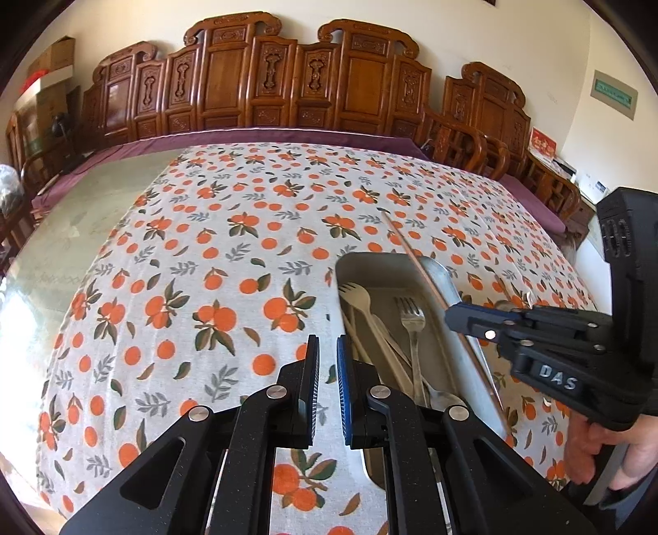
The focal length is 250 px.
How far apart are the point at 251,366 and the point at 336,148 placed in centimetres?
57.4

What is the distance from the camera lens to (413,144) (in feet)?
3.577

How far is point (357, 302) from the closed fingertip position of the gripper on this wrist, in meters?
0.112

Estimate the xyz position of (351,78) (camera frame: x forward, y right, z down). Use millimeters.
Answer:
(947, 109, -988)

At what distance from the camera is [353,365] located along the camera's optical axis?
9.6 centimetres

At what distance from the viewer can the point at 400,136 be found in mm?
1138

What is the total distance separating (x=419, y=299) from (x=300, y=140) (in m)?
0.914

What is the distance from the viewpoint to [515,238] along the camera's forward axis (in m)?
0.438

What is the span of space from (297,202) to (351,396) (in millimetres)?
355

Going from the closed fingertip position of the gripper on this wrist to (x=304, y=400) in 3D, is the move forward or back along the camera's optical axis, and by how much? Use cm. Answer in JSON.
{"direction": "back", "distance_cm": 5.4}

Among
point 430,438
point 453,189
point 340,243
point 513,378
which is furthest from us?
point 453,189

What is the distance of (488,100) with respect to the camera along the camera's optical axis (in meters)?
0.978

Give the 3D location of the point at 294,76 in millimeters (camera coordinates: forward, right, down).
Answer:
(922, -165, -983)

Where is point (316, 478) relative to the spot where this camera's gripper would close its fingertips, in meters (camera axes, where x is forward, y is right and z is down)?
(0.020, -0.009, 0.118)

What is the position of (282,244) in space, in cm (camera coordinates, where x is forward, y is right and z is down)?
(31.9, -5.9, -4.5)

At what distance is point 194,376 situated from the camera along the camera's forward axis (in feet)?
0.628

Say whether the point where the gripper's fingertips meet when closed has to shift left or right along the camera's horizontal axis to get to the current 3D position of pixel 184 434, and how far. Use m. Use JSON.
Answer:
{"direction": "left", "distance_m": 0.040}

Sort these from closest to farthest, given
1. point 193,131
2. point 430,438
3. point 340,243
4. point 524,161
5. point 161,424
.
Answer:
point 430,438 → point 161,424 → point 340,243 → point 193,131 → point 524,161

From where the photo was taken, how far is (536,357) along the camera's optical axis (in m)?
0.085

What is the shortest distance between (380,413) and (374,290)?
211 millimetres

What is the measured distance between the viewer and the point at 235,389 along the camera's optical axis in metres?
0.192

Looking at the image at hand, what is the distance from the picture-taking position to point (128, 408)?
153 millimetres

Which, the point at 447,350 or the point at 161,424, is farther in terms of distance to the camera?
the point at 447,350

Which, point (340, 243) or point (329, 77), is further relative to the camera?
point (329, 77)

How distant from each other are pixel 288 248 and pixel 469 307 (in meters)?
0.226

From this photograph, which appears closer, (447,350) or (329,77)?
(447,350)

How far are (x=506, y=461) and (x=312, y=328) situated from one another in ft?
0.695
